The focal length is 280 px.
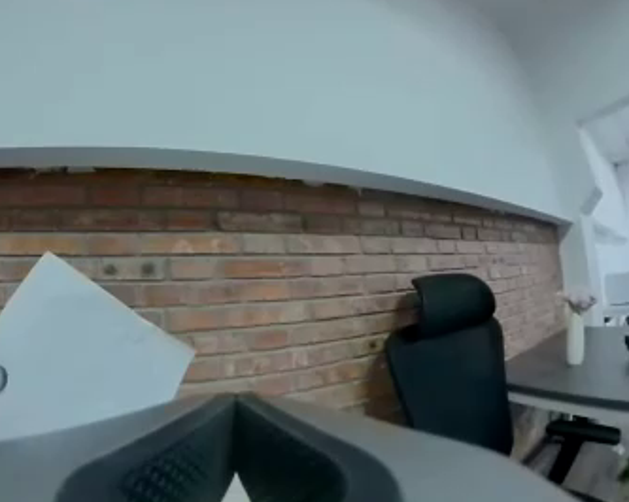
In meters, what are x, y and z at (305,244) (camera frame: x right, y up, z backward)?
(-0.025, 0.018, -0.792)

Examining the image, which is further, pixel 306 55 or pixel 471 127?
pixel 471 127

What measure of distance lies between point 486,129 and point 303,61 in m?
0.957

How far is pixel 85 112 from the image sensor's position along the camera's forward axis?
0.413 meters

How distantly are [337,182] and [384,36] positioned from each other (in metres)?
0.672

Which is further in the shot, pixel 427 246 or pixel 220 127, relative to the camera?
pixel 427 246

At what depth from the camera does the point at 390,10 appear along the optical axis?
3.492ft

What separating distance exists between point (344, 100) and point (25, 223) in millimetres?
883

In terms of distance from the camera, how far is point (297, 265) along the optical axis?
30.26 inches

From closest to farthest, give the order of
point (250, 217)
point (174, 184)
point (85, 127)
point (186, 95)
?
point (85, 127)
point (186, 95)
point (174, 184)
point (250, 217)

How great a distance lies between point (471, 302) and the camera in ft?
2.975

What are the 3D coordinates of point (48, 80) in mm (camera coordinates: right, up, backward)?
(-530, 375, -372)

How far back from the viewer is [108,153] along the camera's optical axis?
0.456 meters

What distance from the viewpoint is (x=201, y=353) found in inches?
23.55

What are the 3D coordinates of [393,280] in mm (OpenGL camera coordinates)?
(257, -93, -946)

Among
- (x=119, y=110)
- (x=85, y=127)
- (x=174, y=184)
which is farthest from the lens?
(x=174, y=184)

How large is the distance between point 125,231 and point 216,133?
30.6 cm

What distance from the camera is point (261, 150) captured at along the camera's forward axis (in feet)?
1.985

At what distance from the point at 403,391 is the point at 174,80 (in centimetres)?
95.9

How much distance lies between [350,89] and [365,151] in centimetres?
20.6

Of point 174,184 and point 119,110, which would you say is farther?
point 174,184

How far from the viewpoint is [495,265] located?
1332 millimetres

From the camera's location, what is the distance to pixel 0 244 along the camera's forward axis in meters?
0.385
